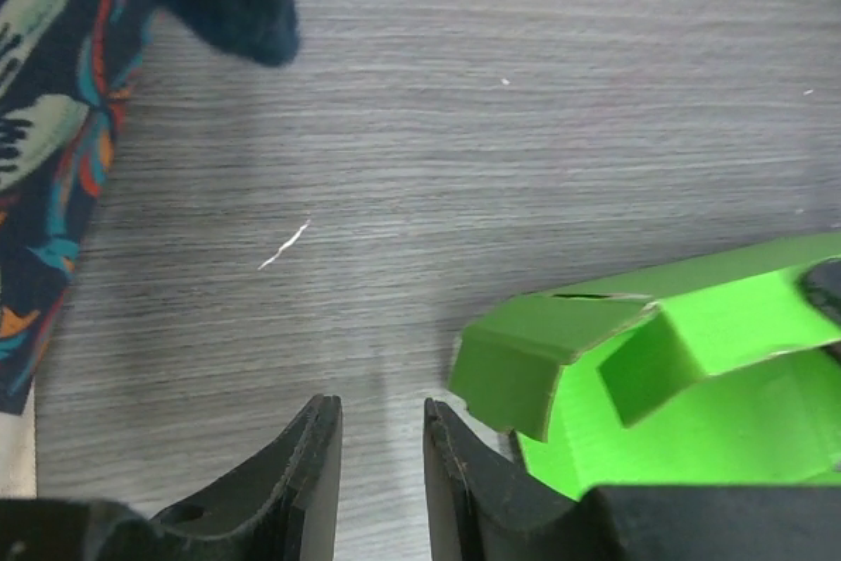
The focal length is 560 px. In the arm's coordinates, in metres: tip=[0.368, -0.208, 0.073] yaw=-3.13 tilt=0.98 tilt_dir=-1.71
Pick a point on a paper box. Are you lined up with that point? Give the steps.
Paper box: at (686, 372)
Going straight down, the gripper lands at: (346, 403)
Error right in the image: about 0.074 m
Error up in the image: about 0.009 m
Image right, in the arm's axes = (cos(yaw), sin(yaw)) = (cos(-3.13), sin(-3.13)) = (-1.000, -0.012)
Image up, in the arm's axes = (-sin(yaw), cos(yaw)) = (0.012, -1.000)
Move = error right * image right + error up * image up = 0.074 * (-1.000, -0.012) + 0.009 * (0.012, -1.000) = (-0.074, -0.010) m
Goal = tip + move = (0.368, -0.208) + (-0.074, -0.010) = (0.294, -0.218) m
Length of the move = sqrt((-0.074)^2 + (-0.010)^2) = 0.075 m
Lined up (within 0.02 m)? 0.075 >= 0.02, so no
